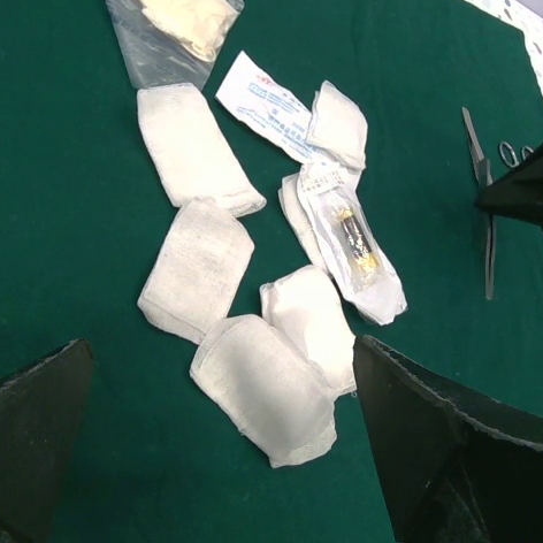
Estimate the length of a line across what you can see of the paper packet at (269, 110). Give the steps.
Real span ≈ 7.7 cm
Edge pixels: (227, 74), (317, 151)
Apparent span = √((317 - 227)² + (151 - 74)²) = 118 px
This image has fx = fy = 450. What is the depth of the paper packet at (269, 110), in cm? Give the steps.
Depth = focal length · real span / apparent span = 450 · 7.7 / 118 = 29.4 cm
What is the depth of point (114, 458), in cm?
19.1
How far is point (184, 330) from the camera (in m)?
0.222
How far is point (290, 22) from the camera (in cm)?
34.2
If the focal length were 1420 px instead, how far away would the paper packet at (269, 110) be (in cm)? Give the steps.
Depth = focal length · real span / apparent span = 1420 · 7.7 / 118 = 92.7 cm
